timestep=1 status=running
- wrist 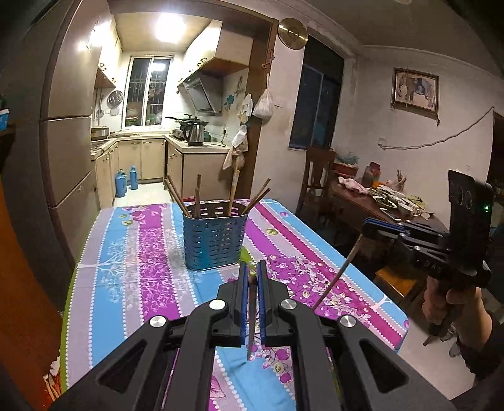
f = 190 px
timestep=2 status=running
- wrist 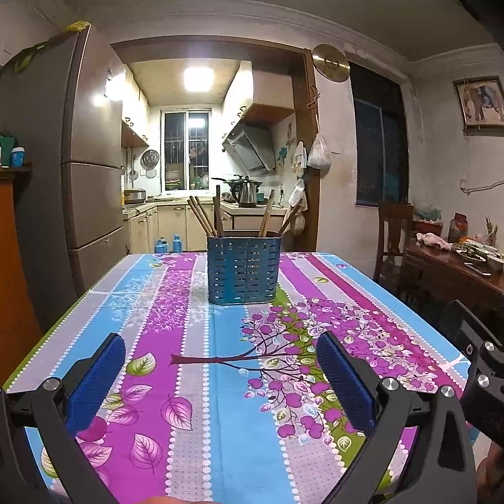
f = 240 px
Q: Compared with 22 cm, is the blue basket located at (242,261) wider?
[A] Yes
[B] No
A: [B] No
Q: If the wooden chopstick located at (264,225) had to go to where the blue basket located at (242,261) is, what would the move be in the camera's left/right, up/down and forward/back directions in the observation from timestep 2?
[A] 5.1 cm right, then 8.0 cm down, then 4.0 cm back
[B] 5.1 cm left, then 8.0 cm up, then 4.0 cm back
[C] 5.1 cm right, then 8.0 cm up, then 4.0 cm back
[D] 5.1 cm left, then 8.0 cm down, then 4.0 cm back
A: [D] 5.1 cm left, then 8.0 cm down, then 4.0 cm back
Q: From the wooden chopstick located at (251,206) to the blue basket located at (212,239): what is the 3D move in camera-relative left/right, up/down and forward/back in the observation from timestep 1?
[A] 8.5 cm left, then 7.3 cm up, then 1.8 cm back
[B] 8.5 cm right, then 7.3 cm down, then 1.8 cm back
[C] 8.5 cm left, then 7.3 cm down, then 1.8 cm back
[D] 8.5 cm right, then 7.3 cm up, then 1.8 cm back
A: [C] 8.5 cm left, then 7.3 cm down, then 1.8 cm back
